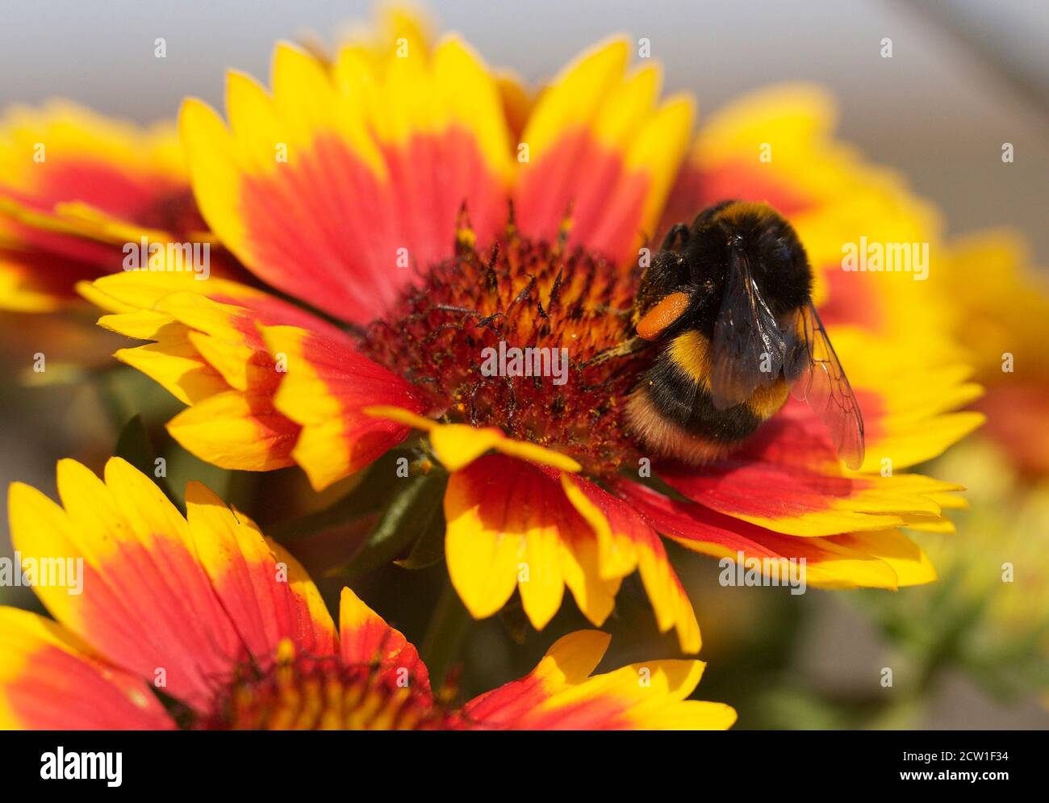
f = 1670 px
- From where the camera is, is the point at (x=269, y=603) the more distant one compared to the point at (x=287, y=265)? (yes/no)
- No
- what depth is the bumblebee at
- Somewhere near 10.1 centimetres.
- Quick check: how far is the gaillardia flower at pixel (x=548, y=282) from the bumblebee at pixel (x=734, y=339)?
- About 1.7 centimetres, straight-line.
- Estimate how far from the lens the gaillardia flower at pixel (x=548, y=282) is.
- Its depth is about 11.3 centimetres.
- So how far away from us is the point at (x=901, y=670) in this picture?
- Somewhere near 13.6 centimetres.
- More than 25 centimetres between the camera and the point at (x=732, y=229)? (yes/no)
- No
